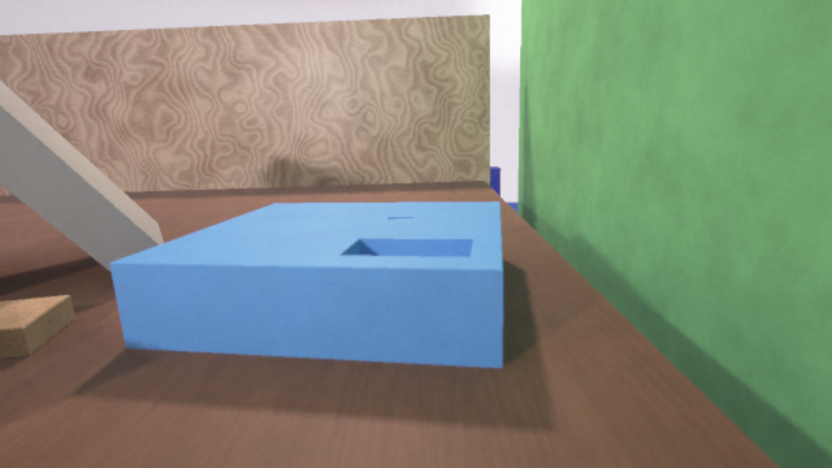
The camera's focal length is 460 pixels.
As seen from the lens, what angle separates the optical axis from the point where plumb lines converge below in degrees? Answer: 77 degrees
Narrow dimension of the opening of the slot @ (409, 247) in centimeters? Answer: 3.7 cm
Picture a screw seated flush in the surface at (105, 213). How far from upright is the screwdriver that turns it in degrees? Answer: 90 degrees
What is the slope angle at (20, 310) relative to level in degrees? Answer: 0 degrees
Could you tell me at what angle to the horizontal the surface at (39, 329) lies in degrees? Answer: 90 degrees
